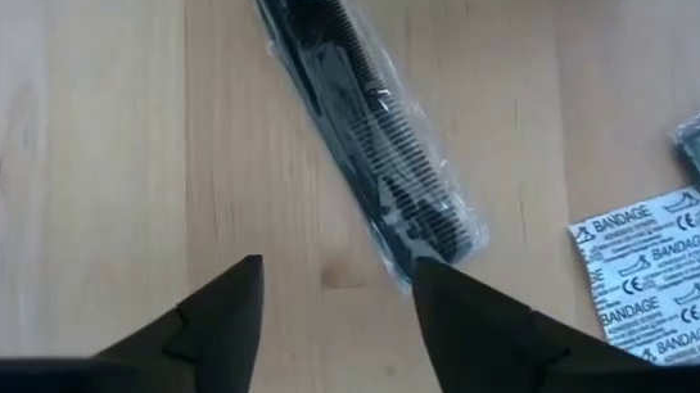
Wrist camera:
the bandage packet at pixel column 654, row 278 left-right offset from the fingertips ... 12.0cm right.
jaw tips to the bandage packet at pixel column 654, row 278 forward along the tool axis ... 3.9cm.
Cam view up-or-down from the gripper's centerline for the bandage packet at pixel column 654, row 278 ... Down.
